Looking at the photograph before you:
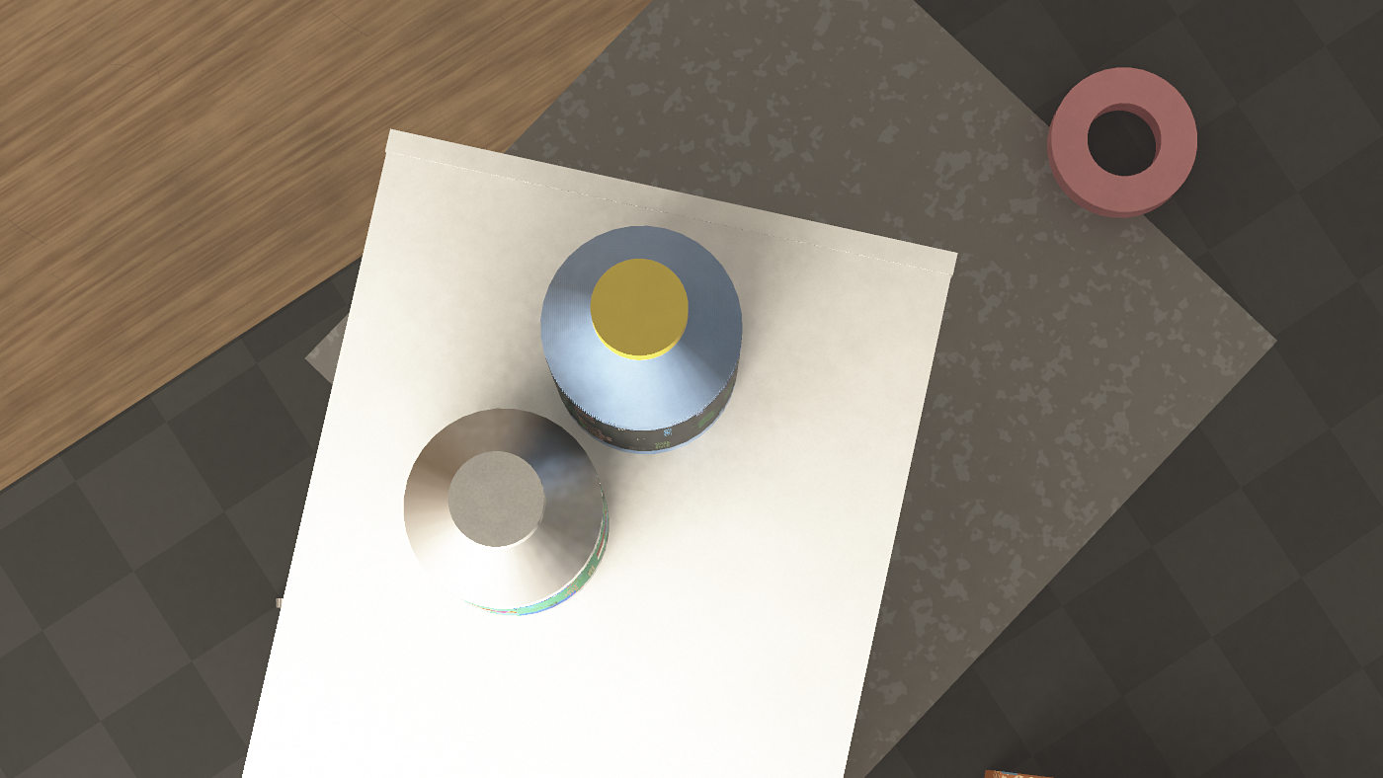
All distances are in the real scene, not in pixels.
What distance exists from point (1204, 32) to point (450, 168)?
0.446 meters

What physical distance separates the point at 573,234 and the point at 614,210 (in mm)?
17

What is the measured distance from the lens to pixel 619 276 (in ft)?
3.686

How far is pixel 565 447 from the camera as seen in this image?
1.183m

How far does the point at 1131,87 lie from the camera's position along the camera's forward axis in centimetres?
158.3

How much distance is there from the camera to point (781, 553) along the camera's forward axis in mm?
1281

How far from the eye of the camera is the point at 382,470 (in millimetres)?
1284

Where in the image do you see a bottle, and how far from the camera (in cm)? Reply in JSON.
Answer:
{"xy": [507, 512], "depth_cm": 114.5}

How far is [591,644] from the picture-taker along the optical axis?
1.278m

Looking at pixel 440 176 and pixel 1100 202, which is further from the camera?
pixel 1100 202

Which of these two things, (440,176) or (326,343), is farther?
(326,343)

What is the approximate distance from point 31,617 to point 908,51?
1.484 feet

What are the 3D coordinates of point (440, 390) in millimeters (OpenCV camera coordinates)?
(-88, 1, 1287)

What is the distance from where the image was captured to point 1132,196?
1.579 meters

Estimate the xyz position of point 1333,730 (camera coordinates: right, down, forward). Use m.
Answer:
(0.276, 0.147, 1.577)

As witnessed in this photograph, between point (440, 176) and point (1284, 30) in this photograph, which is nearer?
point (440, 176)

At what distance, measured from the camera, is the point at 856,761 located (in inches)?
62.00

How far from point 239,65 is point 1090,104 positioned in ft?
3.056
